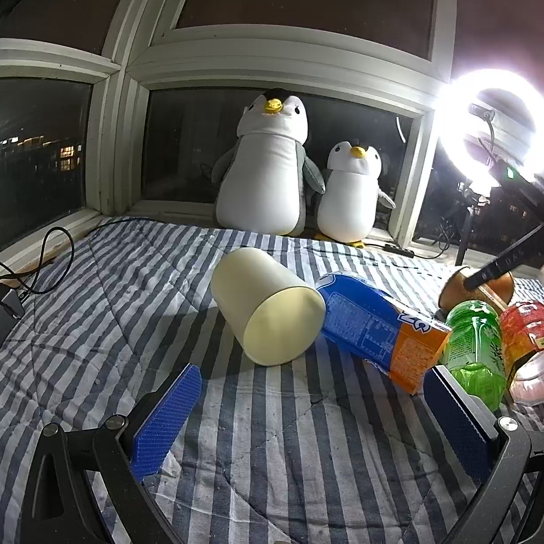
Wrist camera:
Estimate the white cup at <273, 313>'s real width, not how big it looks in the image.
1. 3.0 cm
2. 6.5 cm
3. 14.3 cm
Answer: 2
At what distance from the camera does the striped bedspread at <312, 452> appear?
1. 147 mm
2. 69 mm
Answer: 1
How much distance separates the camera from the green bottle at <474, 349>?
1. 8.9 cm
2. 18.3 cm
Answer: 2
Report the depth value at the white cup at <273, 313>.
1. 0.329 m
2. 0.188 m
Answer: 2
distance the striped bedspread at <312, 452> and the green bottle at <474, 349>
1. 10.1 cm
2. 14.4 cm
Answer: 2
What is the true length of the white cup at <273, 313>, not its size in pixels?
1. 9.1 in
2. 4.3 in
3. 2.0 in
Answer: 2
